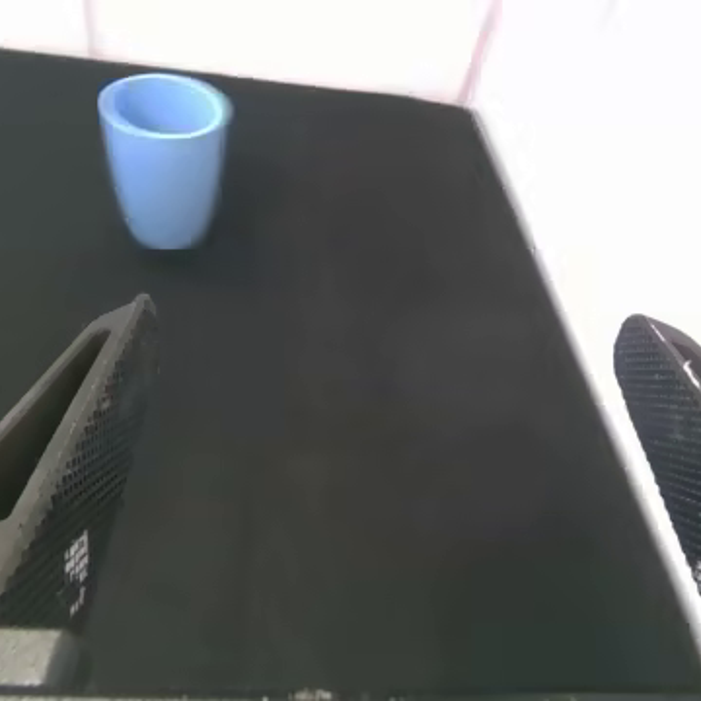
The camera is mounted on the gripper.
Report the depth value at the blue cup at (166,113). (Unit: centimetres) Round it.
45
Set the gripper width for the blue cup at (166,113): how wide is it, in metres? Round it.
0.08
